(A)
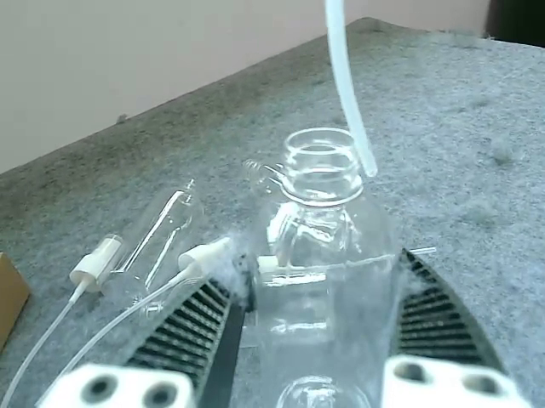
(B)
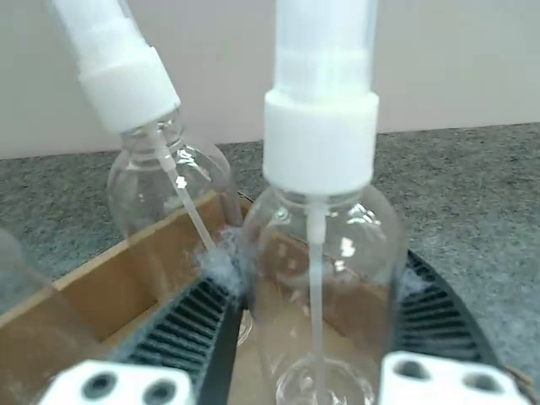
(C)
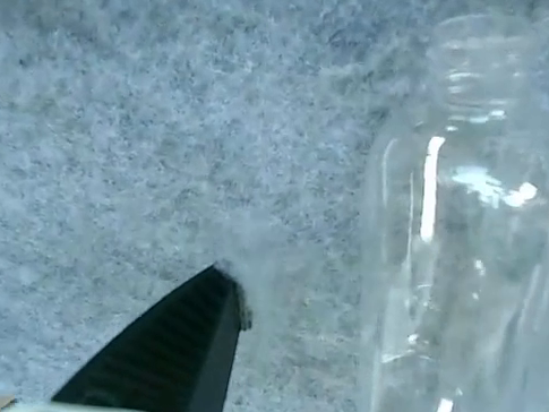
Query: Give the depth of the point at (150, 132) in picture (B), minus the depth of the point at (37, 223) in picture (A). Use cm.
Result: -23.5
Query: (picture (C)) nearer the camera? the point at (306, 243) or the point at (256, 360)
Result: point at (306, 243)
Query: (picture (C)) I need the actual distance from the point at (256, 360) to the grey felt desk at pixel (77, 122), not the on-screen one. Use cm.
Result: 10.0
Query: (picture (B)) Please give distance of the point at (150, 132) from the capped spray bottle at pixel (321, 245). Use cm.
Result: 5.5
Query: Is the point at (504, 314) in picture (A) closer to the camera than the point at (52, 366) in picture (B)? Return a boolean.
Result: false
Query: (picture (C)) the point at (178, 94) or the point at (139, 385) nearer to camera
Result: point at (139, 385)
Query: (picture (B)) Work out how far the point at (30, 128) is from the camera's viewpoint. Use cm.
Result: 31.1
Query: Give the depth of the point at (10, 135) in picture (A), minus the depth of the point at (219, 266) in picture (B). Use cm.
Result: 29.6
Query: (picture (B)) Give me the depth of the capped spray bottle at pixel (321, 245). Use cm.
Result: 9.3
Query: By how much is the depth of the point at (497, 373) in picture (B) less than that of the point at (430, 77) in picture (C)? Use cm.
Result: 5.0
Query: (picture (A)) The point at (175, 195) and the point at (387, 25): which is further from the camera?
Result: point at (387, 25)
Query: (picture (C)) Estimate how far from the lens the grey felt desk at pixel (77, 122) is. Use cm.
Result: 13.6
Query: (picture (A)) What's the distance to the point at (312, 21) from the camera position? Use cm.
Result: 62.8
